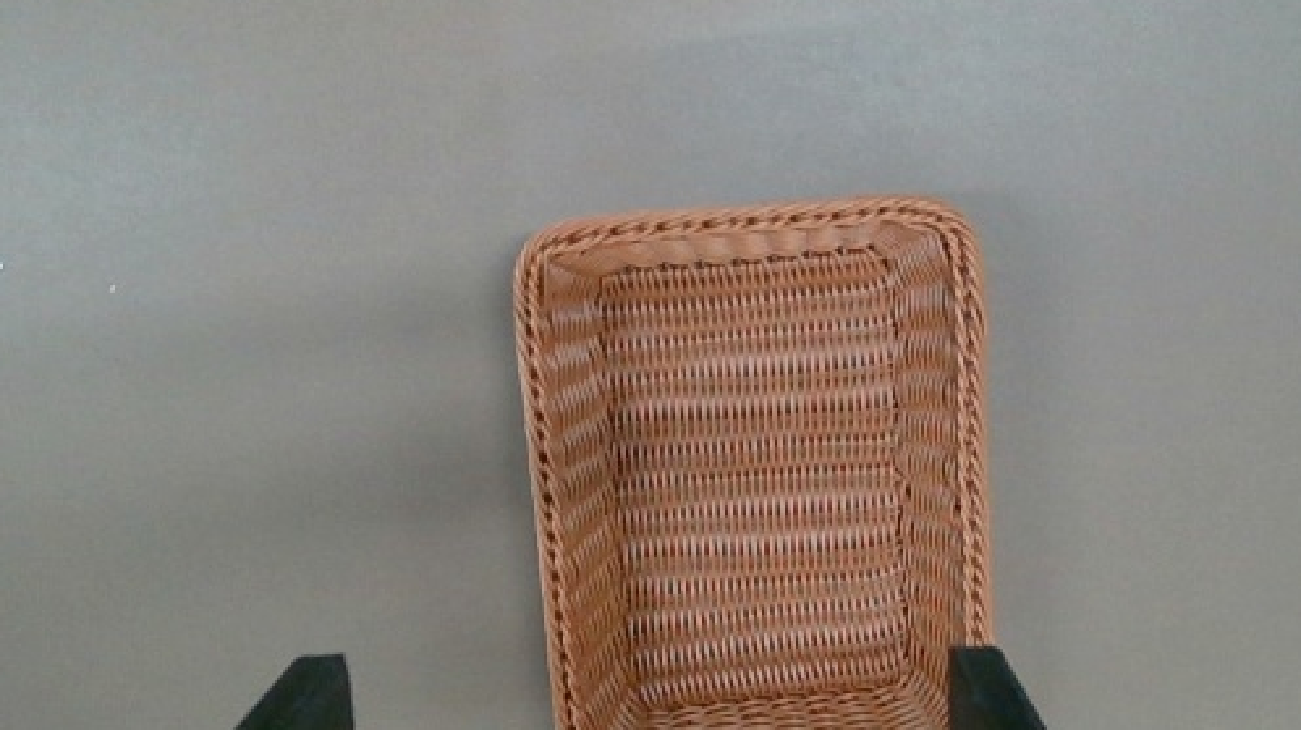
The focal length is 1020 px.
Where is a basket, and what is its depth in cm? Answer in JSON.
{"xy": [755, 380], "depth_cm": 59.4}
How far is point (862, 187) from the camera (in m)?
0.580
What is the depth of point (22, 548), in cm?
62.3
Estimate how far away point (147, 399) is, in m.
0.607
